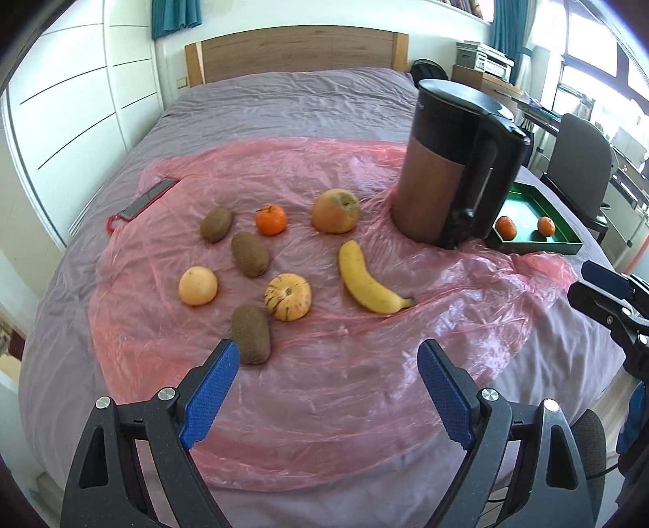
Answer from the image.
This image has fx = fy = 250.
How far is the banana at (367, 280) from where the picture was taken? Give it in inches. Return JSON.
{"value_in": 11.4}
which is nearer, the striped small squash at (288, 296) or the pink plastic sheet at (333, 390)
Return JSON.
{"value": "pink plastic sheet"}
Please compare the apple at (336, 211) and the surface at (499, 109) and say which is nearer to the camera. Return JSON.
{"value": "surface at (499, 109)"}
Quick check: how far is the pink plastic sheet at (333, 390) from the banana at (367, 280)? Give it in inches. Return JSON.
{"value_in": 5.2}
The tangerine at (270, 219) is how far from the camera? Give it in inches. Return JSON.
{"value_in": 13.8}
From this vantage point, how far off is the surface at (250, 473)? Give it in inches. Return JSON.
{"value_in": 6.1}
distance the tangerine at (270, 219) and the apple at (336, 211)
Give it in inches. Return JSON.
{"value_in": 3.8}
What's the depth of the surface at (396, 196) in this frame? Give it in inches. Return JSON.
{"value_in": 15.2}
